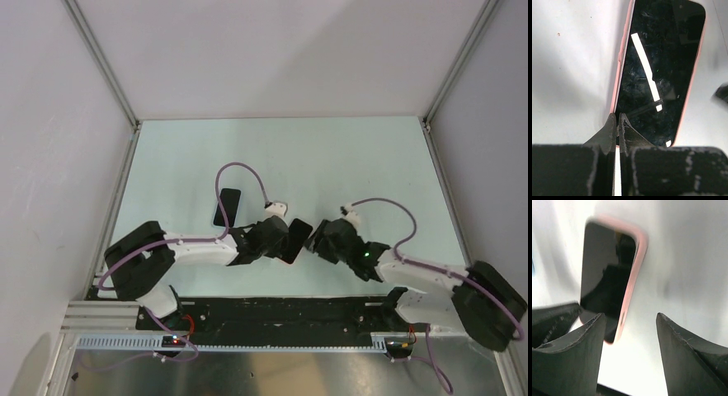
Gripper pointing at the phone case at column 620, row 61 with under 1.9 cm of offset from its axis?
=> Nope.
